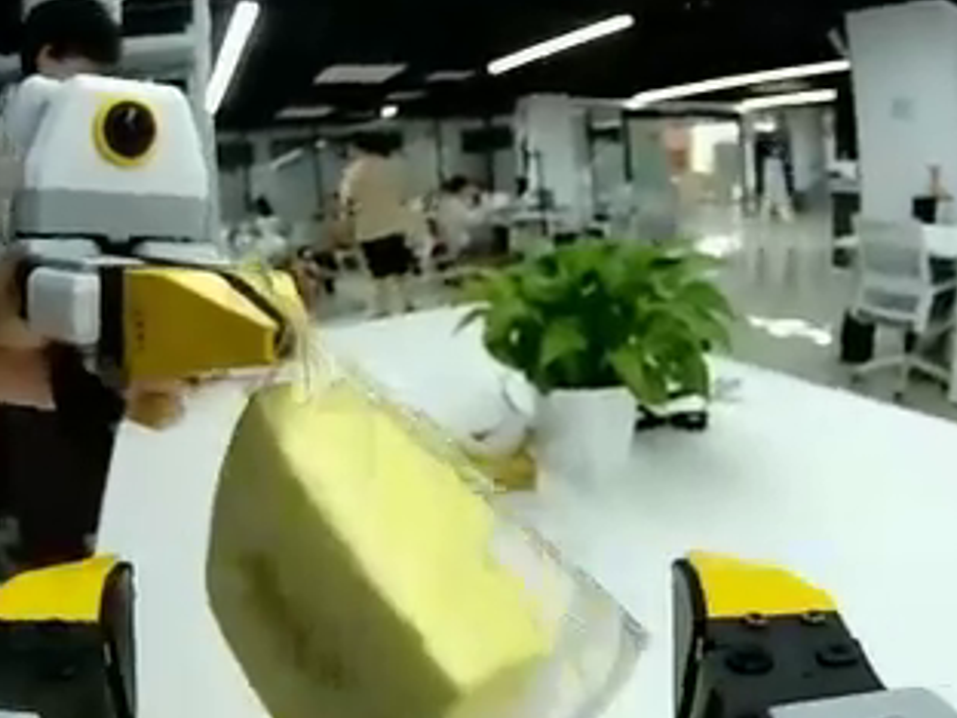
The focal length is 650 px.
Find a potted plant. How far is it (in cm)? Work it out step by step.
Pixel: (611, 326)
Opposite edges: (559, 245), (654, 403)
Size in pixels = sqrt((654 - 559)^2 + (403 - 245)^2) = 184 px
Physical size ≈ 22.8 cm
Distance from the camera = focal length * physical size / size in pixels = 650 * 22.8 / 184 = 80.5 cm
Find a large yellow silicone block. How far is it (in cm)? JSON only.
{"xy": [391, 645], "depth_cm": 9.6}
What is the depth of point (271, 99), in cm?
557.7
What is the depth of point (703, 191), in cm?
520.9
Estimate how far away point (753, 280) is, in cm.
497.3
